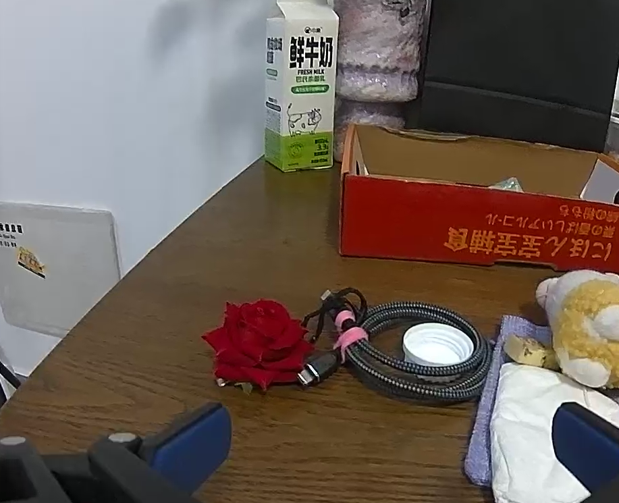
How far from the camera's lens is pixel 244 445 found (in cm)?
23.2

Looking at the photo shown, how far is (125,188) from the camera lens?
0.91 m

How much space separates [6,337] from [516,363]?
4.361 ft

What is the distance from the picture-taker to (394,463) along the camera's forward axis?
8.69 inches

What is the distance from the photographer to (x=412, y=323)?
32.8cm

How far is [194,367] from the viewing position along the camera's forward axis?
28.5cm

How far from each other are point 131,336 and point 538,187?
20.24 inches

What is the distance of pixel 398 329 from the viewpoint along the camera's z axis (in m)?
0.32

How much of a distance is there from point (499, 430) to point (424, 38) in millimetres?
548

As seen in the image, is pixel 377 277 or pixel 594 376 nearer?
pixel 594 376

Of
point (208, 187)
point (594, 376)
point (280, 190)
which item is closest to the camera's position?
point (594, 376)

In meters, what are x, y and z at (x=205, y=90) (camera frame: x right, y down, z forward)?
(-0.179, -0.266, 0.801)

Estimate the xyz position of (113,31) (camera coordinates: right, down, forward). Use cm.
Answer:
(-36.1, -39.0, 79.2)

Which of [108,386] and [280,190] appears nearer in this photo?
[108,386]

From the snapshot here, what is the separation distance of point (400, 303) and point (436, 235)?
0.10 meters

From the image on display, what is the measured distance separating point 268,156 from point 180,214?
30.1 centimetres

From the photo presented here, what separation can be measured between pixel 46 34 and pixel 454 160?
0.80 metres

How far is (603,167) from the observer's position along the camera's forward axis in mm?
547

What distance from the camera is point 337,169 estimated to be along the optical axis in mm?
660

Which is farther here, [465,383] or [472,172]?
[472,172]

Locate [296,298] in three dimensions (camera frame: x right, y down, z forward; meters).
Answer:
(-0.009, 0.033, 0.359)

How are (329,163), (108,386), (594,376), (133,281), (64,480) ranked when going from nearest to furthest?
(64,480) → (594,376) → (108,386) → (133,281) → (329,163)

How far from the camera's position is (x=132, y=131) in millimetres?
862
